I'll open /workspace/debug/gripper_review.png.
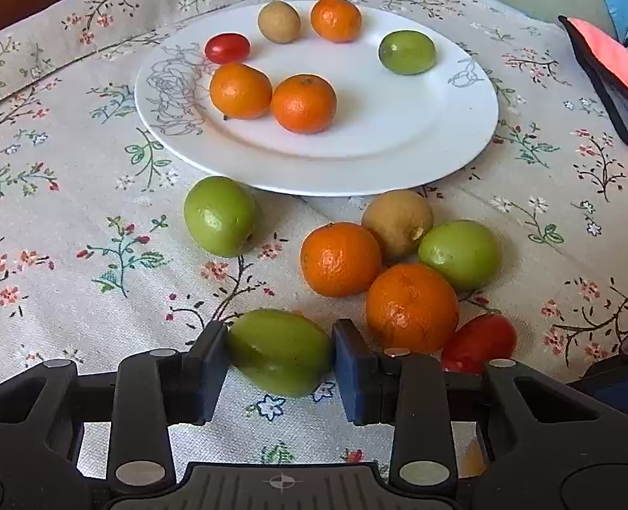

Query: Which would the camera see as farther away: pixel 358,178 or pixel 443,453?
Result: pixel 358,178
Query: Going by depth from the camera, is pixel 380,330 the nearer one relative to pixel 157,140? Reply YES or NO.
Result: YES
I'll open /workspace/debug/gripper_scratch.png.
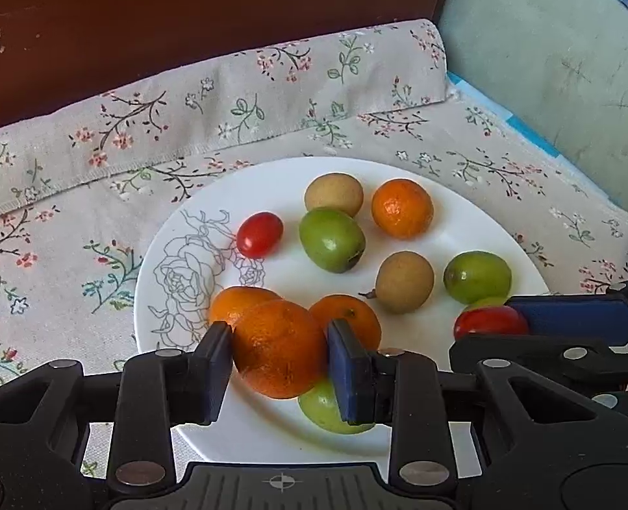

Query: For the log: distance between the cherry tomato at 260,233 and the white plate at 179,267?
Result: 1.6 in
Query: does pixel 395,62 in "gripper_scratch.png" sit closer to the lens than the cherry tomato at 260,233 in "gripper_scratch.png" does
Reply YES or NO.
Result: NO
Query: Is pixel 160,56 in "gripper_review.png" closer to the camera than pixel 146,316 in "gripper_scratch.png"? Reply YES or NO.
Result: NO
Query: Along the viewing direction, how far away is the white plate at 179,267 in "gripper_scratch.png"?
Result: 8.4 in
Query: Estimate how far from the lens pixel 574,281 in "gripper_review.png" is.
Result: 7.6 in
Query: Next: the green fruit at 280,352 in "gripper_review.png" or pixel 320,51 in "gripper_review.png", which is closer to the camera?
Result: the green fruit at 280,352 in "gripper_review.png"
